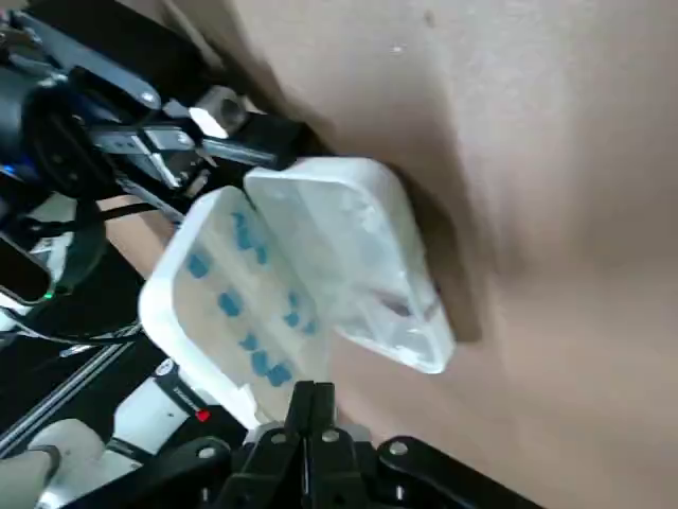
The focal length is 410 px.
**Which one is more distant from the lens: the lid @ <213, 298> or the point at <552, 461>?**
point at <552, 461>

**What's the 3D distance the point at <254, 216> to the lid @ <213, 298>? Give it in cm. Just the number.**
4.3

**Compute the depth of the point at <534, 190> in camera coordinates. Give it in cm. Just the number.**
10.6

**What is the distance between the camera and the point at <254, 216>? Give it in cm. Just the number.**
18.0

